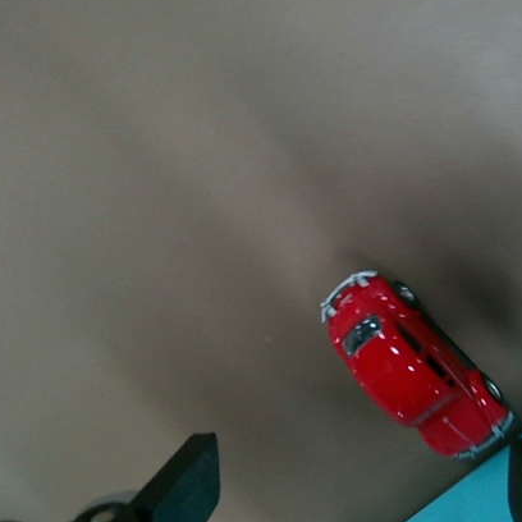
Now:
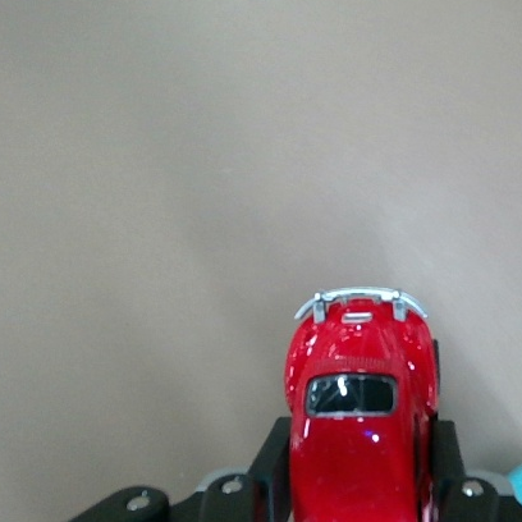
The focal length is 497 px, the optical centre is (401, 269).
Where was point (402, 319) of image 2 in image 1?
moved
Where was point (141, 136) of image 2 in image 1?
out of view
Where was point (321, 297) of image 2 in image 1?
moved
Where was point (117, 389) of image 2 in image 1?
[165, 249]
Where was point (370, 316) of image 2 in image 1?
moved
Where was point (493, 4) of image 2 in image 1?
out of view
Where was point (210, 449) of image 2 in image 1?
[290, 306]
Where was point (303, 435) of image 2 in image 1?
moved
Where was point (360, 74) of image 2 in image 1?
out of view
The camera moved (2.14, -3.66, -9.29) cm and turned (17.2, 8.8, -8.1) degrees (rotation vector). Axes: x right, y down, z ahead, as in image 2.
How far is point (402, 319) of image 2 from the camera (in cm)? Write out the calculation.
Same point in image 1: it moved, so can't triangulate
Depth: about 15.2 cm
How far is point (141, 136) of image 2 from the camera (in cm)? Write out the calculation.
Same point in image 1: out of view, so can't triangulate
Depth: about 34.9 cm
